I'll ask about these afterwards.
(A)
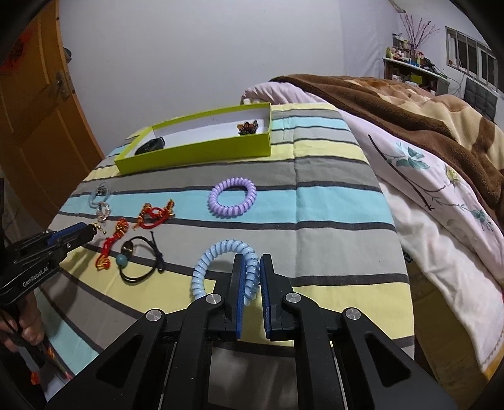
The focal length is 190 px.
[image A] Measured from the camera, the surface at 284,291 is 3 inches away.
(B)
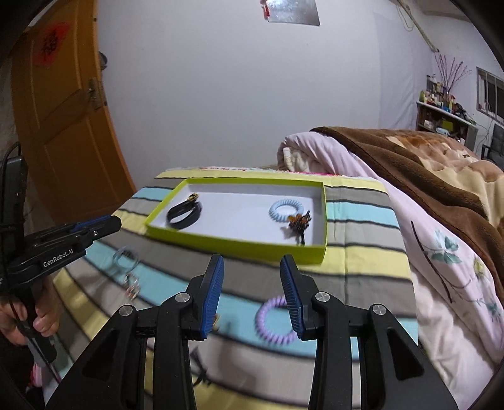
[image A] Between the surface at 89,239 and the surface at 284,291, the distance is 8 inches.
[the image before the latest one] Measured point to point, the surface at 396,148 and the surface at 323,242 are 12 inches apart.
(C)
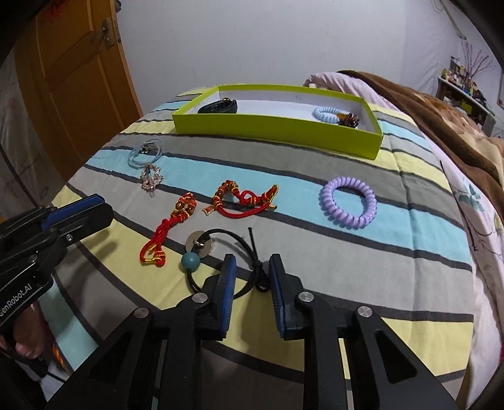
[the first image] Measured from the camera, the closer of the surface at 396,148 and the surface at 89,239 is the surface at 89,239.
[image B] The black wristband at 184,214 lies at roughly 13 inches from the camera.
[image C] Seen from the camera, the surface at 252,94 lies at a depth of 13 inches.
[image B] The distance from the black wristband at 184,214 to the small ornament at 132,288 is 7 inches.
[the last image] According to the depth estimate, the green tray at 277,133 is 8 inches from the camera.
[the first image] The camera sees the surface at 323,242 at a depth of 6 inches.
